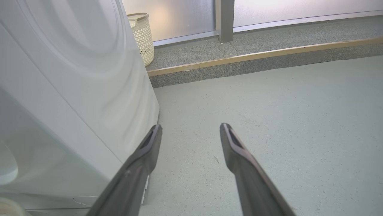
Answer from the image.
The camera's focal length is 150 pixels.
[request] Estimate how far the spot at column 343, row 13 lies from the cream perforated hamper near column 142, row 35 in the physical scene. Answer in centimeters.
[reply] Roughly 149.8 cm.
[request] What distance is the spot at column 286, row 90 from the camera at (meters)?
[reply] Roughly 0.787 m.
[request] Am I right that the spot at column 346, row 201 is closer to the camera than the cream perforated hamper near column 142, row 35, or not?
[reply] Yes.
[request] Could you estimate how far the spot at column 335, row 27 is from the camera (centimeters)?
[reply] Roughly 102.2 cm.
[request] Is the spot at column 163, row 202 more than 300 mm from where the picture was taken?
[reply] Yes.
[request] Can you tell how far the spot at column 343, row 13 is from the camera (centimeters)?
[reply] Roughly 104.6 cm.
